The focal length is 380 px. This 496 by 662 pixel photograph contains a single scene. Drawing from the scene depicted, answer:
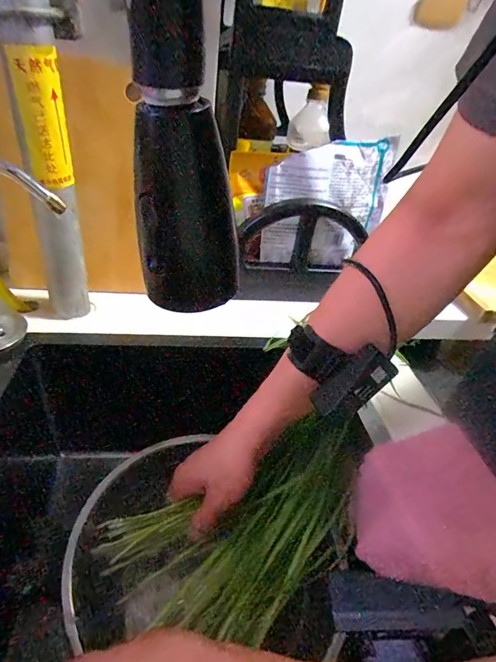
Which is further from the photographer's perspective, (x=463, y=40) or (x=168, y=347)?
(x=463, y=40)

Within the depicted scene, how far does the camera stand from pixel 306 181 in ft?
1.67

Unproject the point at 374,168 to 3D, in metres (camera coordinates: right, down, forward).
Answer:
(0.169, -0.219, 0.533)

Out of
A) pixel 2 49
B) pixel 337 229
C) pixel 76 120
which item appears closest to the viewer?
pixel 2 49

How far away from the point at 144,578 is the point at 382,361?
0.29 m

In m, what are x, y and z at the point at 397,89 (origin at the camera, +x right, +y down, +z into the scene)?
(0.331, -0.539, 0.889)

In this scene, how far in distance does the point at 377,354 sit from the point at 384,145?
0.34 m

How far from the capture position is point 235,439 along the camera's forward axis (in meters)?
0.37

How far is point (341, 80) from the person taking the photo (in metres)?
0.52

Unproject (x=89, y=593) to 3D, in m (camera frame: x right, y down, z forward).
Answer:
(-0.144, 0.238, 0.337)

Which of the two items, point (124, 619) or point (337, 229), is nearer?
point (124, 619)

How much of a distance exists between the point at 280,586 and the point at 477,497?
19.4 cm

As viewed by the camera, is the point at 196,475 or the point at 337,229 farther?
the point at 337,229

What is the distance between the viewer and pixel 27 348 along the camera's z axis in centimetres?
40.9

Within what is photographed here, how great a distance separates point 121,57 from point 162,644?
0.54 m

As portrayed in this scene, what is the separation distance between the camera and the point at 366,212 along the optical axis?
55.4 cm

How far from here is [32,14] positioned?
30.5 centimetres

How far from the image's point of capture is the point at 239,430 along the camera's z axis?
375 mm

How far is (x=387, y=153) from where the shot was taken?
0.53m

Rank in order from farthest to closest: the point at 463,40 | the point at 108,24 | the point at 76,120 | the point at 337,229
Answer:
1. the point at 463,40
2. the point at 337,229
3. the point at 76,120
4. the point at 108,24

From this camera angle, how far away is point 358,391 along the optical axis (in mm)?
315

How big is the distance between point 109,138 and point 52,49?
0.14m

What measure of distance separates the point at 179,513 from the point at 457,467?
0.897ft
